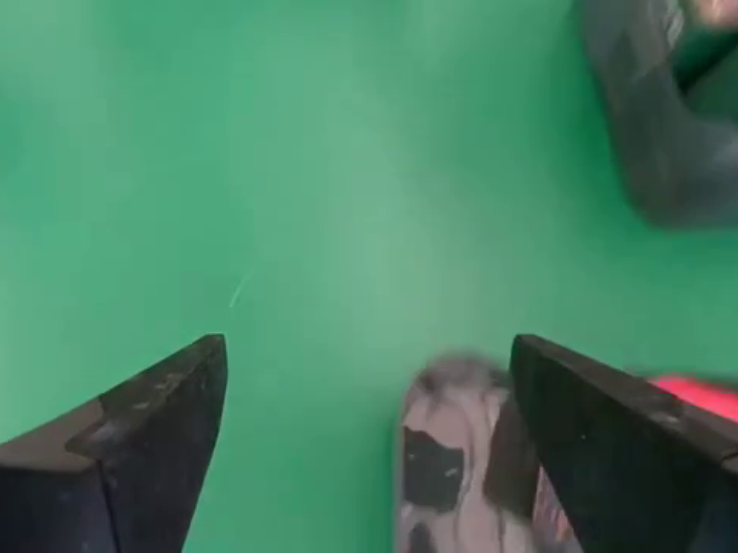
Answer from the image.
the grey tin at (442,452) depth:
243 mm
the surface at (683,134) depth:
254 mm
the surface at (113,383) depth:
242 mm
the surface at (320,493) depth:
236 mm
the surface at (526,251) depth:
283 mm
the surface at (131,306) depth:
254 mm
